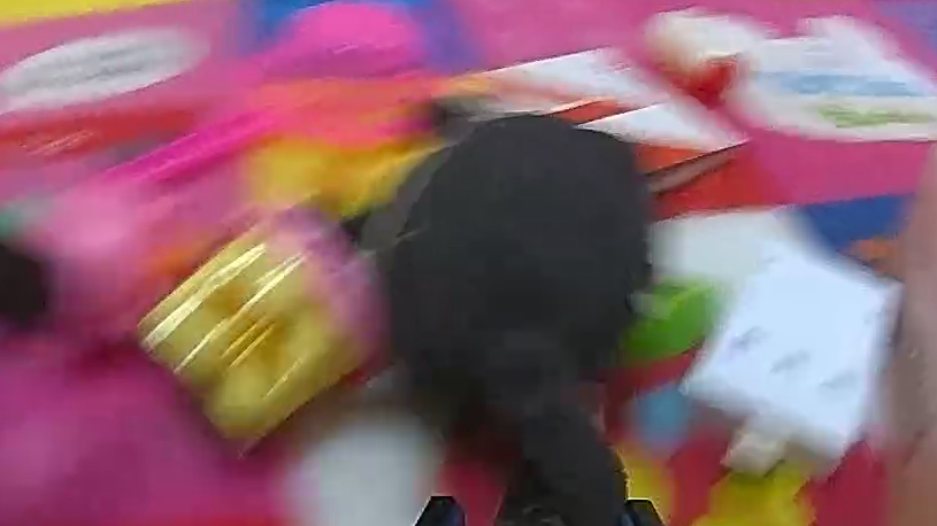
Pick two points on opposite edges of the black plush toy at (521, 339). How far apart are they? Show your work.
Actual size: about 5.0 cm
Edge pixels: (390, 327), (615, 349)
Size in the image = sqrt((615 - 390)^2 + (349 - 327)^2) = 226 px
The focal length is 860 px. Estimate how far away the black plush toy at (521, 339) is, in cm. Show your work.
Distance = focal length * actual size / size in the image = 860 * 5.0 / 226 = 19.0 cm
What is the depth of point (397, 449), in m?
0.213
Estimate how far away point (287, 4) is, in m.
0.378
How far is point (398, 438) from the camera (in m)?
0.215
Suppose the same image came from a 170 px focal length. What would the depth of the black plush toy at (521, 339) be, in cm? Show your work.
Distance = focal length * actual size / size in the image = 170 * 5.0 / 226 = 3.8 cm
